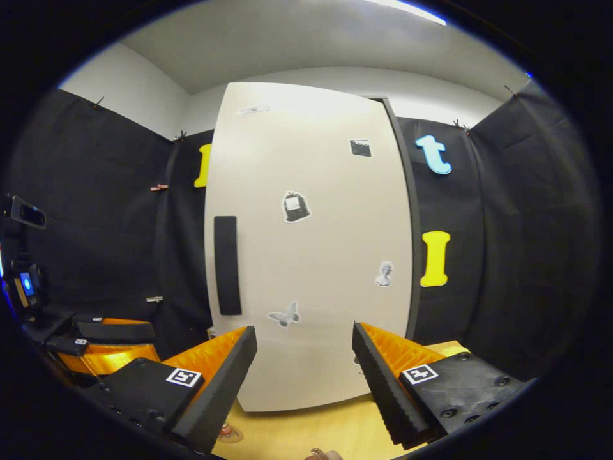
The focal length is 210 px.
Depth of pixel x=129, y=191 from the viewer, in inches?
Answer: 30.8
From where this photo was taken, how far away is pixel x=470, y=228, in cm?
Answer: 82.4
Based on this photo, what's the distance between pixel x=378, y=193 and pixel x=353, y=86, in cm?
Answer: 130.6
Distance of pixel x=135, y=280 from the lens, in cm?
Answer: 76.5
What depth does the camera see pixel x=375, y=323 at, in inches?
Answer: 13.6
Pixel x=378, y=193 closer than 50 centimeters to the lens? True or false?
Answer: True
